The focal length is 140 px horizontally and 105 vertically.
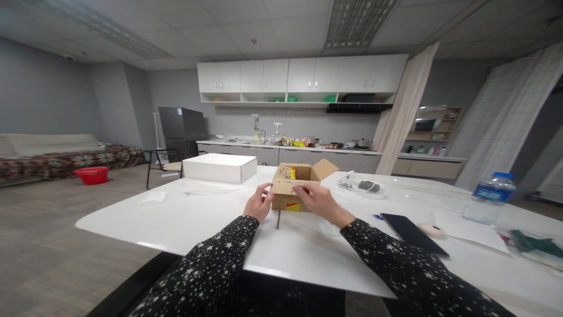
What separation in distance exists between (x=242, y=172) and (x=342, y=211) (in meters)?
0.536

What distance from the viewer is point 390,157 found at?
2.040 metres

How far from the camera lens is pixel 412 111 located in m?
1.748

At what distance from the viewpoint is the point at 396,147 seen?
1995mm

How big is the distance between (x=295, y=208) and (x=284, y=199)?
0.053 metres

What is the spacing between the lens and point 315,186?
0.307 metres

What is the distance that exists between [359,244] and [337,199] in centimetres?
35.4

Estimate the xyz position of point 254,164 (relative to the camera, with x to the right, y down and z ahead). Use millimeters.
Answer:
(-171, 36, 881)

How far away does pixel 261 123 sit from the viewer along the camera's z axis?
287.0 centimetres

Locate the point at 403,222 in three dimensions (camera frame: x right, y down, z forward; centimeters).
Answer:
(40.2, 26.8, 45.3)

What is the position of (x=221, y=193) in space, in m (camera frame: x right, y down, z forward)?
(-0.258, 0.190, 0.601)

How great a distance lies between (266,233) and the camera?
375 millimetres

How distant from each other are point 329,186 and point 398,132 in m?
2.008

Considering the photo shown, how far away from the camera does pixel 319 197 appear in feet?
0.990

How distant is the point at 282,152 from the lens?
2415 millimetres

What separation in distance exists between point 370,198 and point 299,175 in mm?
349

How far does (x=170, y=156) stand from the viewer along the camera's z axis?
9.196 feet
